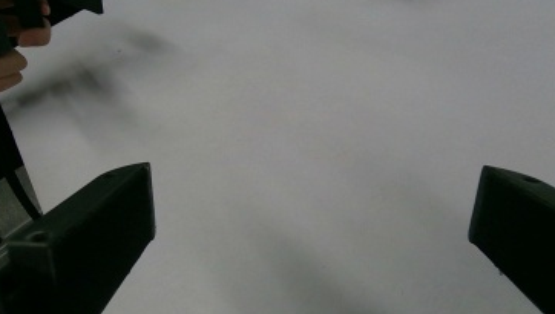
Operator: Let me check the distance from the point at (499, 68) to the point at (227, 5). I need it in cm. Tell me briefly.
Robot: Just about 27.9 centimeters.
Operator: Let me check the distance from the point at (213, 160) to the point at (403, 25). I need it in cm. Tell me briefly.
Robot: Just about 18.6 centimeters.
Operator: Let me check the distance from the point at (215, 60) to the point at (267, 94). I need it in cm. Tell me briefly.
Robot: Just about 8.1 centimeters.
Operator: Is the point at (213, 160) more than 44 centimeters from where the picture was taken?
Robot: no
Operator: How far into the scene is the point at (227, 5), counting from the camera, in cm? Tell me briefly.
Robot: The point at (227, 5) sits about 37.1 centimeters away.
